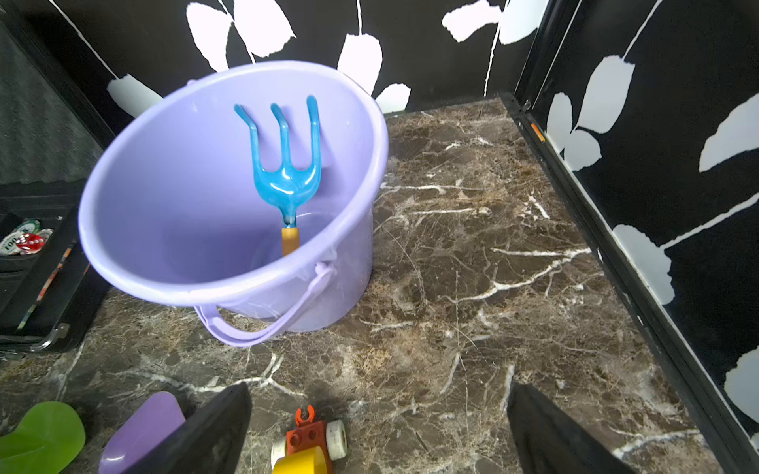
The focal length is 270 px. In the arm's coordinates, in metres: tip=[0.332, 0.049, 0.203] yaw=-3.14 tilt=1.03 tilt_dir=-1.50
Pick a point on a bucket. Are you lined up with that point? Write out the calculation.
Bucket: pixel (123, 271)
Spot straight below the gripper: (398, 413)
Offset right in the image: about -0.145 m
Offset up in the image: about 0.056 m
Image right, in the arm's axes = (cos(yaw), sin(yaw)) = (cos(-3.14), sin(-3.14)) = (-1.000, -0.002)
Image up, in the arm's axes = (-sin(yaw), cos(yaw)) = (0.002, -1.000)
Move = offset right * image right + offset up * image up = -0.145 * (-1.000, -0.002) + 0.056 * (0.002, -1.000) = (0.145, -0.056) m
Goal = tip + move = (0.332, 0.049) + (0.145, -0.056) = (0.477, -0.007) m
Length of the move = sqrt(0.145^2 + (-0.056)^2) = 0.155 m
Lined up (within 0.02 m)? 0.155 >= 0.02, so no
